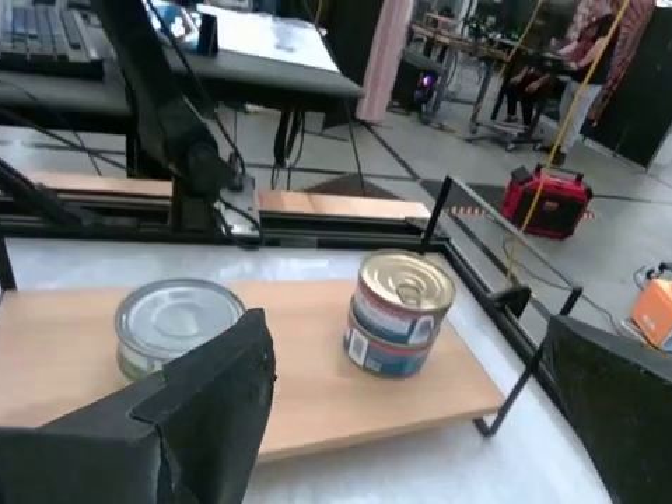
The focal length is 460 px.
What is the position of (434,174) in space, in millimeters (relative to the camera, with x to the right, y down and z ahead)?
(751, -586, 3351)

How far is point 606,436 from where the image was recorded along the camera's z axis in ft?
0.256

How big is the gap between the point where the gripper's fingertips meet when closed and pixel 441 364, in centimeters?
34.0

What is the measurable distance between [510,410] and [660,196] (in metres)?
4.971

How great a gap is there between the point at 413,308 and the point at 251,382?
0.914 ft

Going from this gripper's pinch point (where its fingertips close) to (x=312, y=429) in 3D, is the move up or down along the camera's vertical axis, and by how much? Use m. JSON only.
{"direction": "down", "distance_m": 0.115}

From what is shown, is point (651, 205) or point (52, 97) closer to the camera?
point (52, 97)

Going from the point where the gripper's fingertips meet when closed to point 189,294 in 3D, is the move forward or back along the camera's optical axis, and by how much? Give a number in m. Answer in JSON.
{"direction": "forward", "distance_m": 0.237}

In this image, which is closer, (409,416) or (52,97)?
(409,416)

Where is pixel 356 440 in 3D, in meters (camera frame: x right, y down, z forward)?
(0.016, 0.146, 0.348)

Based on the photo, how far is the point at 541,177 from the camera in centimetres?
269.8

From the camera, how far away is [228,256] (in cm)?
58.7

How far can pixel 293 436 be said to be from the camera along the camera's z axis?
336 mm

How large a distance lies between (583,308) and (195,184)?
89.32 inches

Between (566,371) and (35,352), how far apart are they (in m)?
0.388

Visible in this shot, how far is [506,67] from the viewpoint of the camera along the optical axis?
423.6cm

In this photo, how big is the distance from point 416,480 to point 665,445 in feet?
1.125

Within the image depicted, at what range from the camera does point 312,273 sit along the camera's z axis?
0.589 metres

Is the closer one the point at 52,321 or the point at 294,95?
the point at 52,321

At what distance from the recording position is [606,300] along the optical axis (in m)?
2.353

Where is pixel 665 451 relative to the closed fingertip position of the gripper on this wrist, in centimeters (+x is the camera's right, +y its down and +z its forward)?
(2.9, 1.2, -4.4)

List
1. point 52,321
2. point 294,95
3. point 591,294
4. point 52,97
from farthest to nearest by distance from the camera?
point 591,294
point 294,95
point 52,97
point 52,321

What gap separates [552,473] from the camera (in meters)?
0.392

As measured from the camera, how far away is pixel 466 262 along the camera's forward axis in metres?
0.668

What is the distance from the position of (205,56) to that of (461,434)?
2.577 feet

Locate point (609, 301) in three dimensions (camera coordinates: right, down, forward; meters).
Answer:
(1.513, 0.275, 2.345)

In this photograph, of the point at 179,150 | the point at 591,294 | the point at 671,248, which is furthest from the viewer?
the point at 671,248
